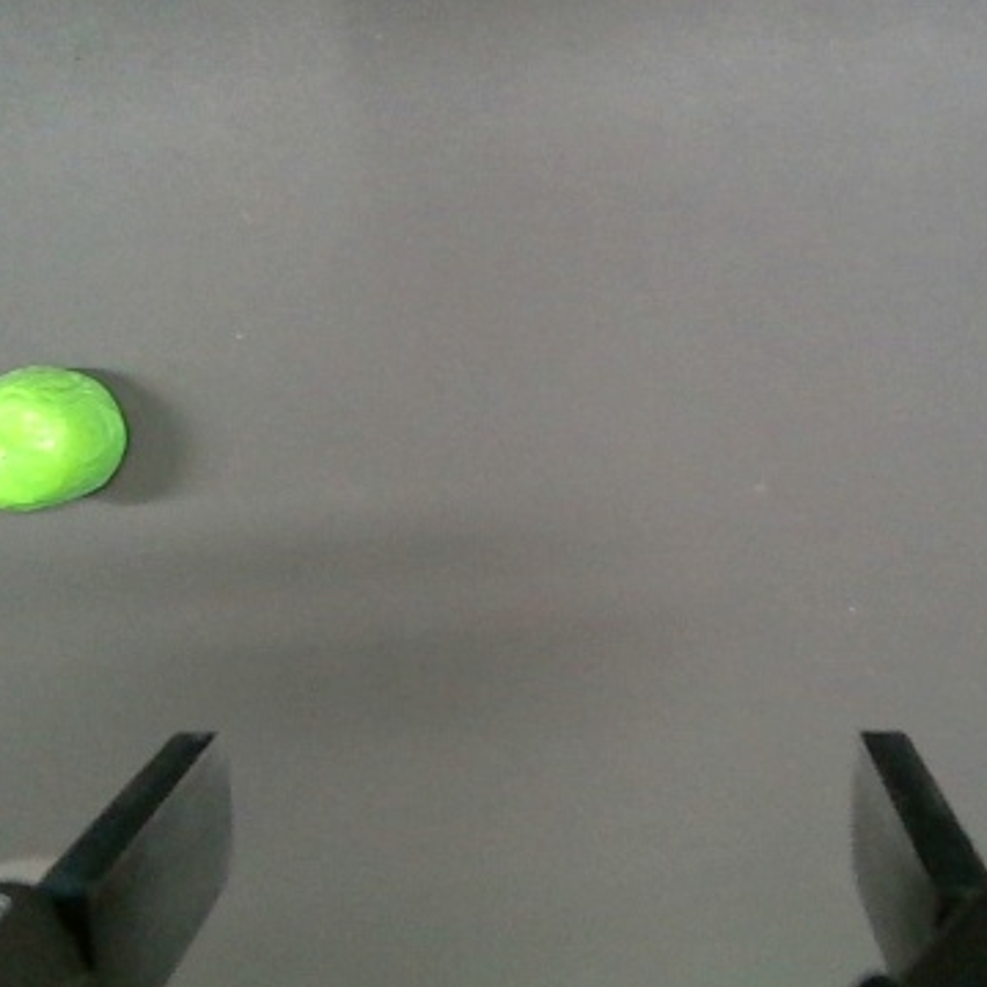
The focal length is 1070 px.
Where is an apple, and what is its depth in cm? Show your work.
Location: (37, 435)
Edges: (37, 367), (37, 509)
Span in pixels = 509 - 367 = 142 px
Actual span ≈ 7.3 cm
Distance = focal length × actual span / span in pixels = 1070 × 7.3 / 142 = 55.0 cm
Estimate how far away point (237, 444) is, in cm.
58.4
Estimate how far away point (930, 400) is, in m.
0.571
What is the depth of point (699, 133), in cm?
55.0
